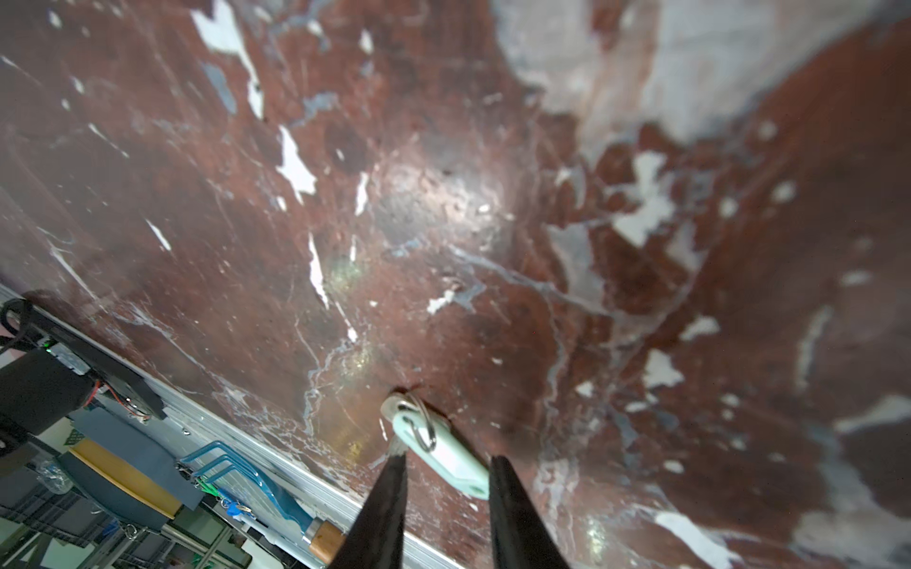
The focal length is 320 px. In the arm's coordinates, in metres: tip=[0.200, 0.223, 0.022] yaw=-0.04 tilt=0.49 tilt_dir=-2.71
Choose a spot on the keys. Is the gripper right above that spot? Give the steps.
Keys: at (444, 451)
Going straight down, the gripper lands at: (457, 429)
Offset right in the image ≈ -0.003 m
Offset up in the image ≈ -0.010 m
Image right, in the arm's axes = (cos(yaw), sin(yaw)) = (cos(-0.04), sin(-0.04)) = (0.999, -0.040)
Image up, in the arm's axes = (-sin(yaw), cos(yaw)) = (0.040, 0.999)
Move = offset right * image right + offset up * image up = -0.003 * (0.999, -0.040) + (-0.010) * (0.040, 0.999) = (-0.003, -0.010) m
New position = tip + move = (0.200, 0.223) + (-0.003, -0.010) = (0.197, 0.213) m
Length of the move = sqrt((-0.003)^2 + (-0.010)^2) = 0.010 m
Lined up (within 0.02 m)? 0.010 < 0.02, so yes
